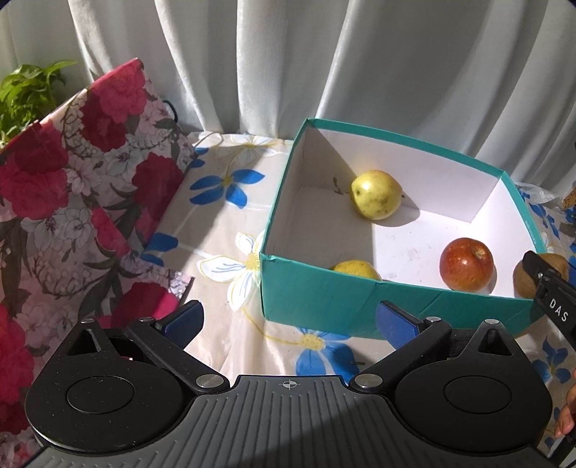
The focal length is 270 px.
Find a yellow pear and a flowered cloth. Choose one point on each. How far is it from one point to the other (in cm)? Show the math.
Yellow pear: pixel (374, 192), depth: about 30.4 cm
Flowered cloth: pixel (90, 179), depth: about 23.8 cm
Difference across the image: about 32.4 cm
Depth difference = 30.4 - 23.8 = 6.6 cm
Distance = sqrt(difference across the image^2 + depth difference^2) = sqrt(32.4^2 + 6.6^2) = 33.1 cm
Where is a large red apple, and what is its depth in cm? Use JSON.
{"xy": [467, 262], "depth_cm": 24.6}
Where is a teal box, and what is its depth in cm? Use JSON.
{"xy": [454, 195], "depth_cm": 32.6}
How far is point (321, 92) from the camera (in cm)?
37.9
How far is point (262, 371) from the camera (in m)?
0.222
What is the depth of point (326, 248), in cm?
31.1
